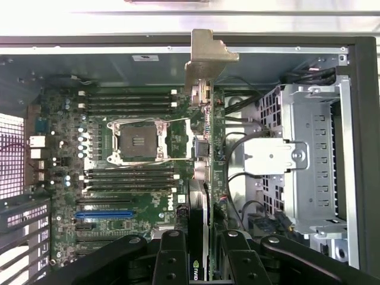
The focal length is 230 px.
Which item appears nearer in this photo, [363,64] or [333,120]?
[363,64]

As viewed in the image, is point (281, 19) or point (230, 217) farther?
point (281, 19)

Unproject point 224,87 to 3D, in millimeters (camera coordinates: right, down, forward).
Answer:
(59, -97, 396)

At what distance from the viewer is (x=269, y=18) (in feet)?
1.400

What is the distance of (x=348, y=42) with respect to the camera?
0.250 meters

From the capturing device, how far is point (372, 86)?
24.9cm

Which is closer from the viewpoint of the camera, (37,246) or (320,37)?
(320,37)

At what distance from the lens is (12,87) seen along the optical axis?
28.8 centimetres

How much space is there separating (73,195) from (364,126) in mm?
409

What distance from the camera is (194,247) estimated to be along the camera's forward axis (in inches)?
5.06

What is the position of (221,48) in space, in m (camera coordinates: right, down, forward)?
(0.017, -0.051, 0.123)

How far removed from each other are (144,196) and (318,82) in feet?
0.972

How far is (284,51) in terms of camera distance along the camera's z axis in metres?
0.249

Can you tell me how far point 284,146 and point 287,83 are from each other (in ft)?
0.323

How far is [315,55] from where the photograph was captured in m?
0.261

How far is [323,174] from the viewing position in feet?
1.016

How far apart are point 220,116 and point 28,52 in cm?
26.9
